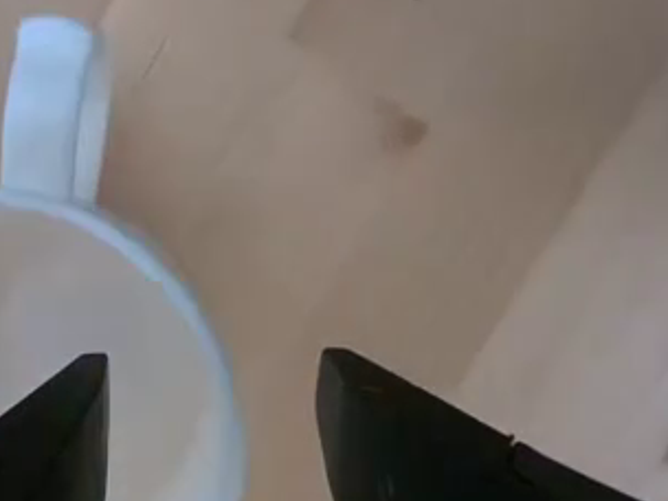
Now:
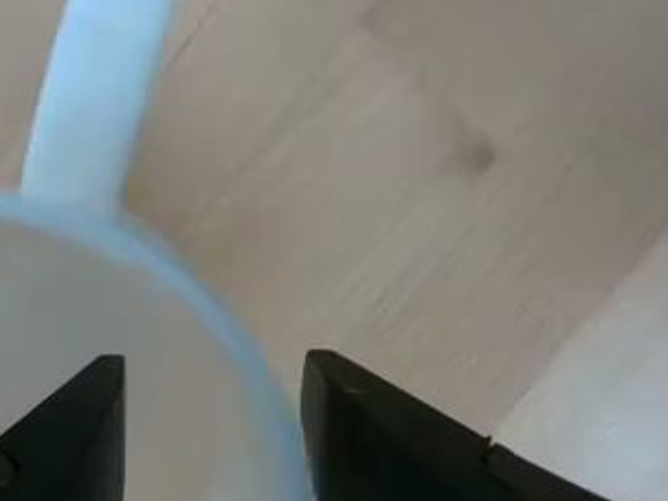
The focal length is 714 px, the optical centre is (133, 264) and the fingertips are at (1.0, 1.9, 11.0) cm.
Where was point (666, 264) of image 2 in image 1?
[592, 211]
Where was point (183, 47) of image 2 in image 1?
[148, 68]
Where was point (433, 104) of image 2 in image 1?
[363, 94]
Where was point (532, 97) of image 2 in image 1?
[450, 77]
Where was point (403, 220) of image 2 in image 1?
[350, 195]
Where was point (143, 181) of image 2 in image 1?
[129, 180]
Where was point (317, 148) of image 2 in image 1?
[269, 141]
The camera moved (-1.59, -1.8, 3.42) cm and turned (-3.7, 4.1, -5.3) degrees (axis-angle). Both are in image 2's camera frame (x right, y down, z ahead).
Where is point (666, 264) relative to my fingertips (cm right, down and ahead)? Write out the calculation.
In image 1: (592, 211)
Lens distortion: small
Corrected for the turn = (592, 211) rotated by (3.7, -4.1, 5.3) degrees = (530, 206)
Parallax in x = 530 - 666 = -136 px
Pixels from centre = 530 - 133 = 397 px
Depth = (focal length * move right - pixels from centre * move ahead) / parallax = (714 * (-1.59) - 397 * 3.42) / (-136) = (-1135.26 - 1357.74) / (-136) = -2493 / (-136) = 18.3 cm
Right of the camera ~ 13.9 cm
Down from the camera ~ 0.0 cm
Offset = (right, down, depth) - fingertips = (13.9, 0.0, 18.3) - (1.0, 1.9, 11.0) = (12.9, -1.9, 7.3) cm
Between the fingers? no
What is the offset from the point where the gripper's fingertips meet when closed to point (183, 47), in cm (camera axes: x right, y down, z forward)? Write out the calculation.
In image 1: (148, 68)
Lens distortion: small
Corrected for the turn = (148, 68) rotated by (3.7, -4.1, 5.3) degrees = (117, 17)
Parallax in x = 117 - 183 = -66 px
Pixels from centre = 117 - 133 = -16 px
Depth = (focal length * move right - pixels from centre * move ahead) / parallax = (714 * (-1.59) - (-16) * 3.42) / (-66) = (-1135.26 - (-54.72)) / (-66) = -1080.54 / (-66) = 16.4 cm
Right of the camera = (x - centre x) * depth / focal length = (183 - 133) * 16.4 / 714 = 1.1 cm
Down from the camera = (y - centre y) * depth / focal length = (47 - 264) * 16.4 / 714 = -5.0 cm
Offset = (right, down, depth) - fingertips = (1.1, -5.0, 16.4) - (1.0, 1.9, 11.0) = (0.1, -6.9, 5.4) cm
Between the fingers? no
